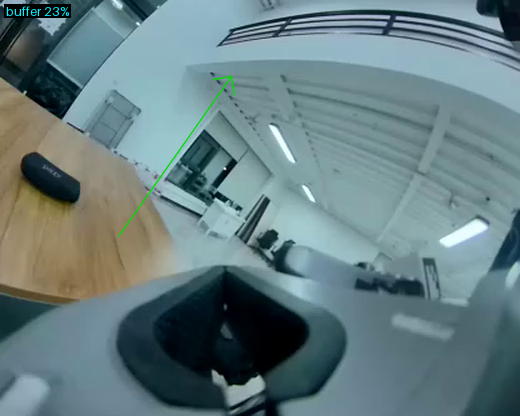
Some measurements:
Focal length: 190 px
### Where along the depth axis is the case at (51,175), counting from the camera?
0.26 meters

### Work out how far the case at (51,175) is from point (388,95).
2.29 meters

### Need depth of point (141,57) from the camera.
2.07 meters

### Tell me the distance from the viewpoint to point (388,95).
1.46 meters

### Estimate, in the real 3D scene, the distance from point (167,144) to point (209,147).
1.17 meters

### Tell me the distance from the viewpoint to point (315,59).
1.37 meters

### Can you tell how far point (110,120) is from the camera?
2.24 meters

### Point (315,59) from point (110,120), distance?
3.11 meters

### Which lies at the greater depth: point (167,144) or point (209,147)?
point (209,147)

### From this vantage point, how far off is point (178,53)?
2.38 meters

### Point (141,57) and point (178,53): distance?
0.66 meters

